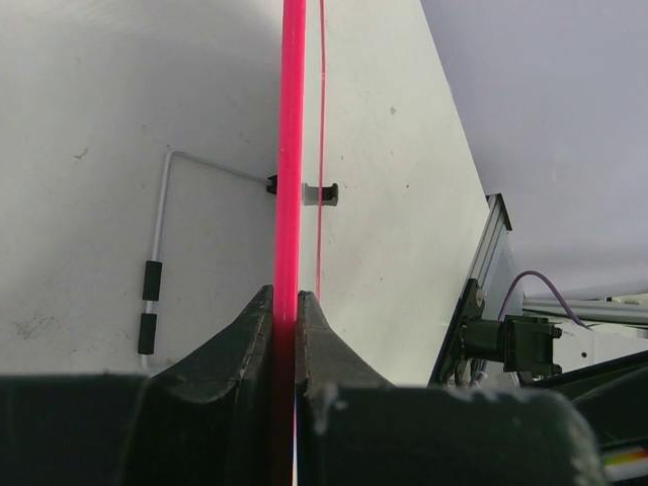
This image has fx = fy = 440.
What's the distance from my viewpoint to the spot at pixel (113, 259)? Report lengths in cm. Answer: Approximately 26.9 centimeters.
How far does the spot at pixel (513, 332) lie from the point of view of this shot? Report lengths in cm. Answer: About 61.4 centimeters from the camera.
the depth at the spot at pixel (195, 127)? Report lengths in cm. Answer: About 32.0 centimeters.
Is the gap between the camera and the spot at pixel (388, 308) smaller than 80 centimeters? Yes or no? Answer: Yes.
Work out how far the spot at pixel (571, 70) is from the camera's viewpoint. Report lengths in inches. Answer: Estimated at 25.5 inches.
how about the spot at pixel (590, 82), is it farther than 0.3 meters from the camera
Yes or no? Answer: Yes.
